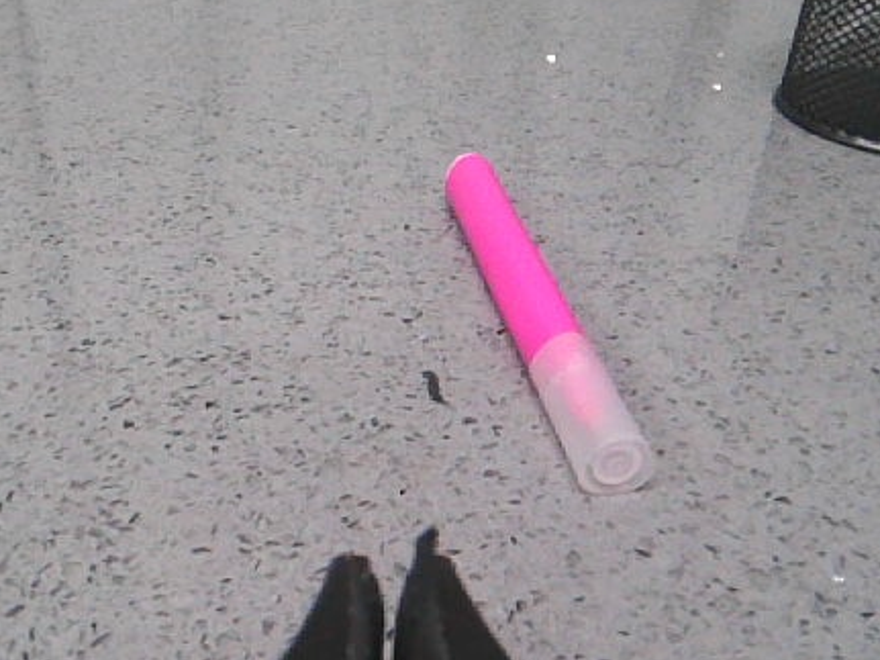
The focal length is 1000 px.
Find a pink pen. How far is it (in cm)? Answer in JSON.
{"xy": [591, 421], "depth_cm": 20.8}
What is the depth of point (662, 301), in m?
0.26
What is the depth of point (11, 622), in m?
0.17
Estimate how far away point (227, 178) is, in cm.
31.4
